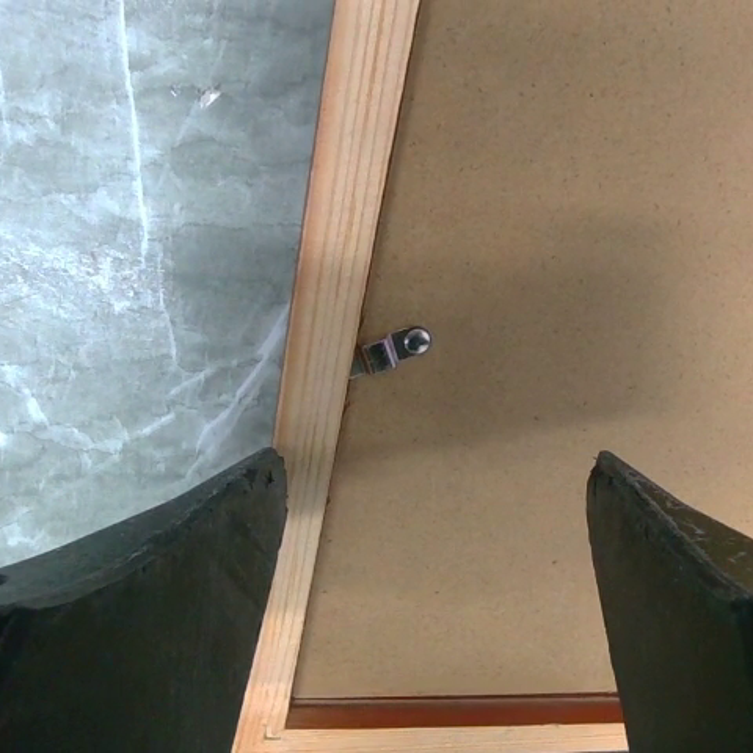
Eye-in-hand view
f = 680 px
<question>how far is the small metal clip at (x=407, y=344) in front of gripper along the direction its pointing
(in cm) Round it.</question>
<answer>3 centimetres</answer>
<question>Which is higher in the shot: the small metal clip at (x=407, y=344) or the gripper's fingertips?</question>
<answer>the small metal clip at (x=407, y=344)</answer>
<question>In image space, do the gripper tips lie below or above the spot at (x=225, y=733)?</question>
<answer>above</answer>
